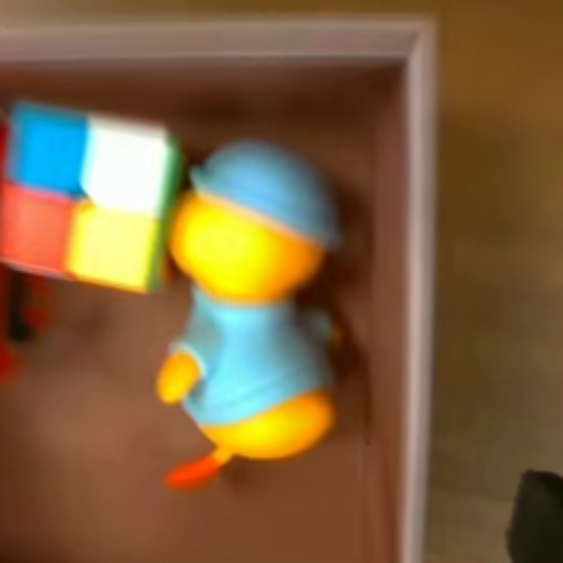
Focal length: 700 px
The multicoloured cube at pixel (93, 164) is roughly 5.4 cm across.
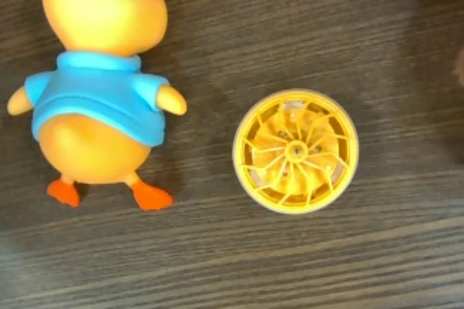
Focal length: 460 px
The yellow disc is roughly 5.1 cm across.
